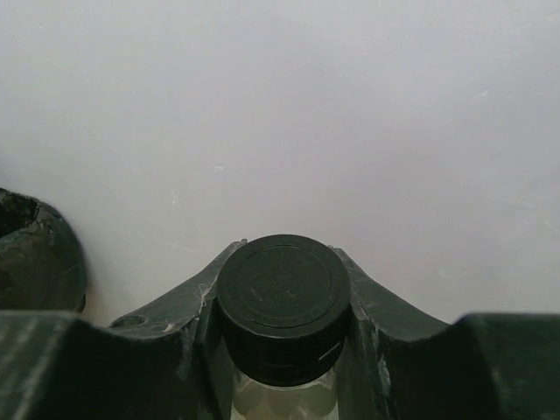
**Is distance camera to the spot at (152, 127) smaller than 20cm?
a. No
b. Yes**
a.

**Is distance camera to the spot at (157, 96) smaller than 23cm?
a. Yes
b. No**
b.

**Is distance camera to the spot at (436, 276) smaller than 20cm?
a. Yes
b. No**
b.

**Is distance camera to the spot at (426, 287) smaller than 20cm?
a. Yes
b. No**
b.

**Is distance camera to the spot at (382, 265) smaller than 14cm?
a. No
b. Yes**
a.

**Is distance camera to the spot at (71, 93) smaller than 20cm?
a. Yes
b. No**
b.

